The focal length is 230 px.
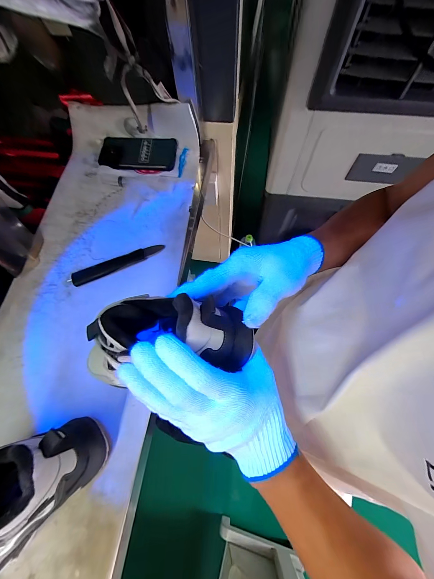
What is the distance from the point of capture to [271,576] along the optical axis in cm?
70.3

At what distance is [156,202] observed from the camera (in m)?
0.48

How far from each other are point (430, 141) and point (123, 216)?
742 mm

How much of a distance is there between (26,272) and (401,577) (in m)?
0.65

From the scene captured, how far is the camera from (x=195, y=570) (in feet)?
2.75

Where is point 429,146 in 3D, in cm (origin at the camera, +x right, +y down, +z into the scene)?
(52.2, -35.1, 56.6)

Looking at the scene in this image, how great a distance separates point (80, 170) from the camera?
513 millimetres

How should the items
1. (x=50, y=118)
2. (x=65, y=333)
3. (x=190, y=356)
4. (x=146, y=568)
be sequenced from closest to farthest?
(x=190, y=356) < (x=65, y=333) < (x=50, y=118) < (x=146, y=568)

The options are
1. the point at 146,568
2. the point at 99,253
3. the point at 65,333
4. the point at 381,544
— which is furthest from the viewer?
the point at 146,568

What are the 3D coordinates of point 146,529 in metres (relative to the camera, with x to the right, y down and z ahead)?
(-0.261, 0.891, 0.856)

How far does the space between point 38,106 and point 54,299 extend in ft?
1.62

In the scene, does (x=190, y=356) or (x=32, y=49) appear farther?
(x=32, y=49)

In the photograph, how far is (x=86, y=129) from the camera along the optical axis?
525mm

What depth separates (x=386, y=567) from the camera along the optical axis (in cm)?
22.0

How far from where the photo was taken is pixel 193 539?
2.842 ft

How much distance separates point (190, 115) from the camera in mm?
471

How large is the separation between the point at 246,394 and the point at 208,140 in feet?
1.87

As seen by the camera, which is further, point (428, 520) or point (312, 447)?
point (312, 447)

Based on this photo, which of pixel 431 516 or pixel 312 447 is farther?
pixel 312 447

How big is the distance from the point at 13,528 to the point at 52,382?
17.5 centimetres

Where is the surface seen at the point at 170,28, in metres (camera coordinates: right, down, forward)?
(-0.103, -0.575, 0.509)

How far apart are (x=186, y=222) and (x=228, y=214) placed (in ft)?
1.12

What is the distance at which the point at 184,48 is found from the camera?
1.939 feet
